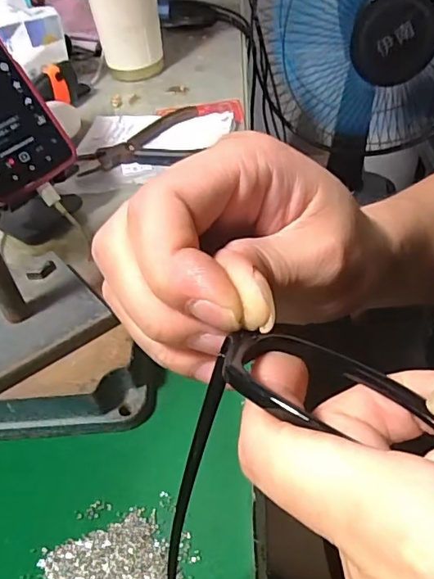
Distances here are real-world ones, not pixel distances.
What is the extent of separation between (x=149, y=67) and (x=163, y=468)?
0.502 meters

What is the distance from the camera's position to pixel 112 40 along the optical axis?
1.952 feet

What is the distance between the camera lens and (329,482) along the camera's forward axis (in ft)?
0.303

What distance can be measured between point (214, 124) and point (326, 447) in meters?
0.456

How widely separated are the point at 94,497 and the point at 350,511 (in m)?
0.196

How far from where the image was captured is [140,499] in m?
0.246

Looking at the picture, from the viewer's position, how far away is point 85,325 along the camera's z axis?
0.930 feet

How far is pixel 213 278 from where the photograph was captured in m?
0.130

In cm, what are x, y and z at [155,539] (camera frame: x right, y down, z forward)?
(-3.0, 12.0, 23.0)

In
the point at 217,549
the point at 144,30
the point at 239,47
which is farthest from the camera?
the point at 239,47

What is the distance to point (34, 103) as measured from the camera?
1.313ft

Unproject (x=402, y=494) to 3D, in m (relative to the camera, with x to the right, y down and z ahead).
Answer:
(0.031, 0.035, 0.082)

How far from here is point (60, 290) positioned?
0.305m

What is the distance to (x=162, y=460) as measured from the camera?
0.258 meters

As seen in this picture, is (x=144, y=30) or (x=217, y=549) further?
(x=144, y=30)

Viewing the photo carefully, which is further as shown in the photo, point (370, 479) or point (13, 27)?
point (13, 27)

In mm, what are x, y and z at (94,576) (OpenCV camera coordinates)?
(-56, 132, 218)

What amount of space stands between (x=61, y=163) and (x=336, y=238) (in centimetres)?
29.7

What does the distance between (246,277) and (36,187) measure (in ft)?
0.998

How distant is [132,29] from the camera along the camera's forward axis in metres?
0.595

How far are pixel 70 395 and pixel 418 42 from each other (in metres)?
0.589

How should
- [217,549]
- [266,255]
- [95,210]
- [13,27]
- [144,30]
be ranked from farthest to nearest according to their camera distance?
[144,30] → [13,27] → [95,210] → [217,549] → [266,255]

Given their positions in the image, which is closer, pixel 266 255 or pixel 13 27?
pixel 266 255
